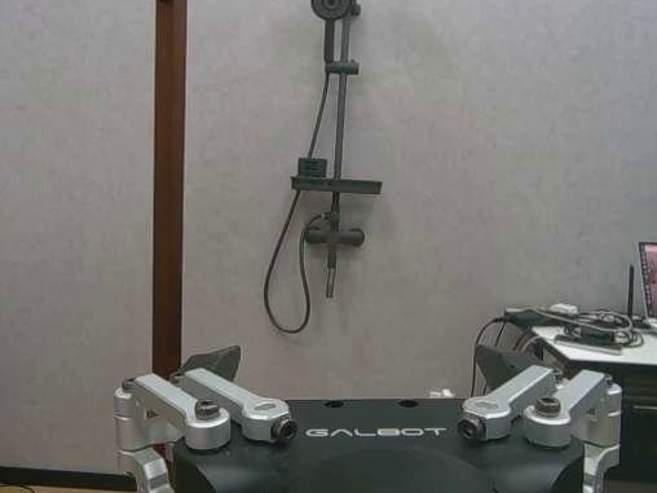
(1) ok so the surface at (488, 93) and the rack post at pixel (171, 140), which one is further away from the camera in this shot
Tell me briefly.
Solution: the surface at (488, 93)
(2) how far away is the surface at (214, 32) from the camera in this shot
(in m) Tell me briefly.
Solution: The camera is 1.59 meters from the surface at (214, 32).
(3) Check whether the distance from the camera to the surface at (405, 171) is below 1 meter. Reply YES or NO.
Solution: NO
